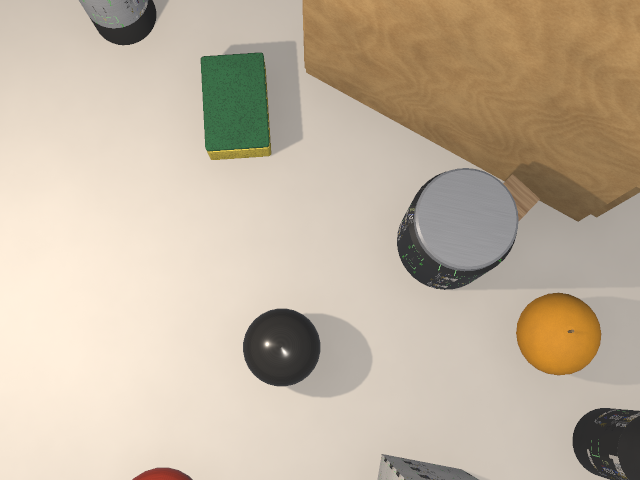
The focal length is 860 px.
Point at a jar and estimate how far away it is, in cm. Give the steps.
Pixel: (457, 228)
Endpoints: (426, 183), (486, 272)
Apparent span = sqrt((486 - 426)^2 + (272 - 183)^2) = 107 px
Physical span: about 8.5 cm
Distance = focal length * physical span / apparent span = 860 * 8.5 / 107 = 68.3 cm
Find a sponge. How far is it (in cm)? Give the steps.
Pixel: (235, 106)
Endpoints: (232, 54), (238, 157)
Apparent span = sqrt((238 - 232)^2 + (157 - 54)^2) = 103 px
Physical span: about 9.3 cm
Distance = focal length * physical span / apparent span = 860 * 9.3 / 103 = 77.7 cm
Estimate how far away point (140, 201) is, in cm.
79.3
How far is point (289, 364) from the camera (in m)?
0.708
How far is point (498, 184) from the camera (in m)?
0.671
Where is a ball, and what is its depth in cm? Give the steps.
Pixel: (281, 347)
Endpoints: (281, 308), (281, 385)
Apparent span = 385 - 308 = 77 px
Physical span: about 6.4 cm
Distance = focal length * physical span / apparent span = 860 * 6.4 / 77 = 71.5 cm
